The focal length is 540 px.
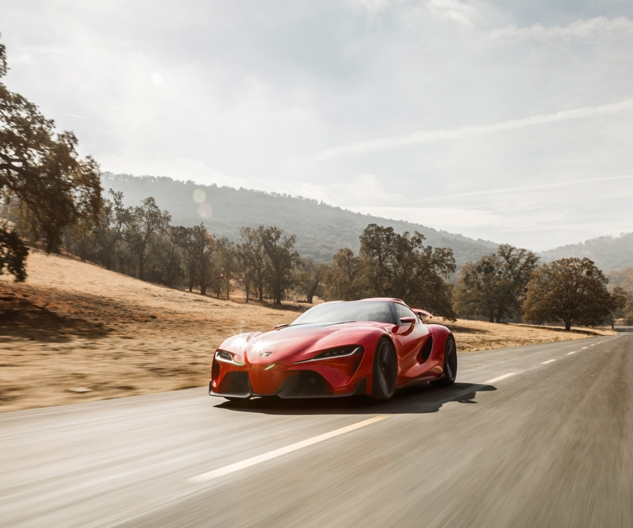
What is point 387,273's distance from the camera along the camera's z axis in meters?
55.1

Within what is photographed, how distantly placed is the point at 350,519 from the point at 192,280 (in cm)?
7213

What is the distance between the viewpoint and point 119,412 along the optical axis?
5.34 meters

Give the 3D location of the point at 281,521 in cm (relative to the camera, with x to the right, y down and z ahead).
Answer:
(-16, 115, 243)

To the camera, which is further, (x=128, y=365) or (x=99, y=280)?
(x=99, y=280)

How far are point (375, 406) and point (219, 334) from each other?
49.8 feet

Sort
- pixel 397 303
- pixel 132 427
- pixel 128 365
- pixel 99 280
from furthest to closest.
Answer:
pixel 99 280 > pixel 128 365 > pixel 397 303 > pixel 132 427

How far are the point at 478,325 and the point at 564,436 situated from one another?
6673cm

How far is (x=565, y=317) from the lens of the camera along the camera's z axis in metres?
73.2

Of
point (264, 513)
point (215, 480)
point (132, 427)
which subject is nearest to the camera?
point (264, 513)

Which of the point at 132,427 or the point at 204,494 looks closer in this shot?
the point at 204,494

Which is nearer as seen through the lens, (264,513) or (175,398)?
(264,513)

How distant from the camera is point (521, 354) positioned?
15.7 m

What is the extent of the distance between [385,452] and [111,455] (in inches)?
73.3

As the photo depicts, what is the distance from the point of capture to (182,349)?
46.8ft

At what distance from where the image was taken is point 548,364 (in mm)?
11680

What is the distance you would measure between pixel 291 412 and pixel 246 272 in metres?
69.9

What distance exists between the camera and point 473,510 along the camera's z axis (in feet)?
8.59

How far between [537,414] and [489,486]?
8.70ft

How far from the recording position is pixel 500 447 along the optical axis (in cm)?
397

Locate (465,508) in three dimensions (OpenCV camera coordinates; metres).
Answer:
(0.73, 1.19, 2.64)

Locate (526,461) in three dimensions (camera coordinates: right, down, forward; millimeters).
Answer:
(1387, 1300, 3592)

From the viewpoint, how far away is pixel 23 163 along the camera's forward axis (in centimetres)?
2308
